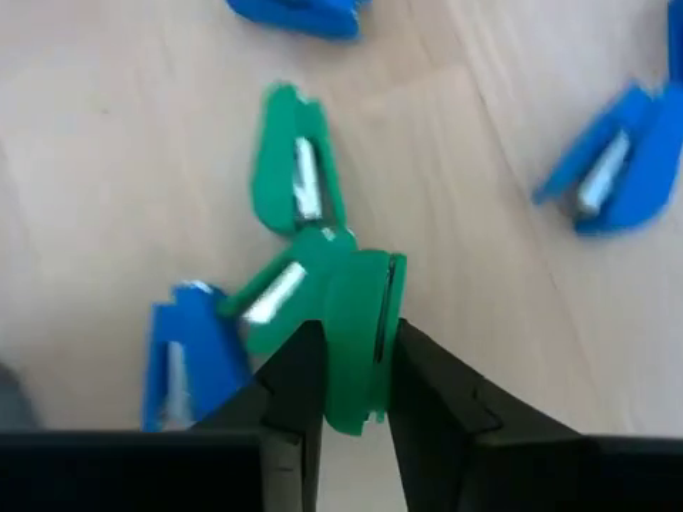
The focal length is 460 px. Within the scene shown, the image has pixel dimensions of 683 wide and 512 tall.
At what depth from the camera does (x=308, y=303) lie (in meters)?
0.113

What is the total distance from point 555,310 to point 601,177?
0.125 ft

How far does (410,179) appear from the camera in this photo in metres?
0.136

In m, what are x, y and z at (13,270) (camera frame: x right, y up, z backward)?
(-0.100, -0.005, -0.132)

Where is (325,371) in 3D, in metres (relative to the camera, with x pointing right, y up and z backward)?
(-0.003, -0.021, -0.082)

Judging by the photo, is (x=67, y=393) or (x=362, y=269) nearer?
(x=362, y=269)

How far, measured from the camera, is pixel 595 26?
0.459 feet

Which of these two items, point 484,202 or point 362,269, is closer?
point 362,269

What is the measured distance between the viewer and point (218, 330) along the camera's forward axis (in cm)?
11.5

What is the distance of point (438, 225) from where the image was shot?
0.442 feet

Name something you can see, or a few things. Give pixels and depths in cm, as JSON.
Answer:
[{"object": "blue staple remover", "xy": [191, 366], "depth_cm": 11.5}, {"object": "green staple remover", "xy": [350, 334], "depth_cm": 9.6}]

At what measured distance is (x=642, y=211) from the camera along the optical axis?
0.119m

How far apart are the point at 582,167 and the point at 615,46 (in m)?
0.043

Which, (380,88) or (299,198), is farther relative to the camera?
(380,88)

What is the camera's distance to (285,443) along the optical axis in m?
0.041

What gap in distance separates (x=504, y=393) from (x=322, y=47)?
111 mm

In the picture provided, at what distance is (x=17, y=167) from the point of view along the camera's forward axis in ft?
0.441

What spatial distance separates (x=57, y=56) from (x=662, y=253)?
7.44 inches
